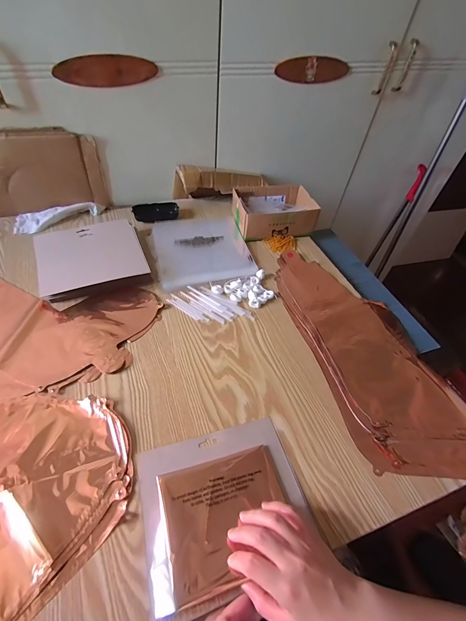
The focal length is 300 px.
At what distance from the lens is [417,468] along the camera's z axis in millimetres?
412

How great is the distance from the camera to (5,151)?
615 millimetres

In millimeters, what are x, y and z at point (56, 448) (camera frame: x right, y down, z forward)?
(-235, 184, 381)

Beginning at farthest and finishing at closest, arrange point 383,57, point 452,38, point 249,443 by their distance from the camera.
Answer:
1. point 452,38
2. point 383,57
3. point 249,443

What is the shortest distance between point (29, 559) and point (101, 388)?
0.676ft

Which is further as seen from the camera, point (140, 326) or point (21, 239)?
point (21, 239)

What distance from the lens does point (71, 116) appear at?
61.9 cm

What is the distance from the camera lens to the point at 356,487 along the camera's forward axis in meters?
0.39

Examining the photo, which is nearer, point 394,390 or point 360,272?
point 394,390

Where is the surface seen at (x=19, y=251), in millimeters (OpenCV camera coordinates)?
(-465, -126, 635)

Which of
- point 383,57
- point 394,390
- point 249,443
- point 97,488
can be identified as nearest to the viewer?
point 97,488

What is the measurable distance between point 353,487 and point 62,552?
35.7cm

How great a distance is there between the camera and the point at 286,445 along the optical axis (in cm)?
41.5

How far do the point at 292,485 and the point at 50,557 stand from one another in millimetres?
288

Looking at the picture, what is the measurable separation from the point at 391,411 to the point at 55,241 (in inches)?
27.28

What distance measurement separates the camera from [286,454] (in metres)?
0.41

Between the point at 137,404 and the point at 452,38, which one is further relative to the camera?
the point at 452,38

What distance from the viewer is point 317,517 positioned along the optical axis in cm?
36.1

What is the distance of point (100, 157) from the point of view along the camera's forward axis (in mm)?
693

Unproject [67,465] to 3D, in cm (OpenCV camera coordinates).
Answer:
(-21.3, 20.0, 36.9)

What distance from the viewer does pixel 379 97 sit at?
0.84 m

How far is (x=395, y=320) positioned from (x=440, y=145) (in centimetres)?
73.3

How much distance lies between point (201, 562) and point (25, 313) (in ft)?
1.61
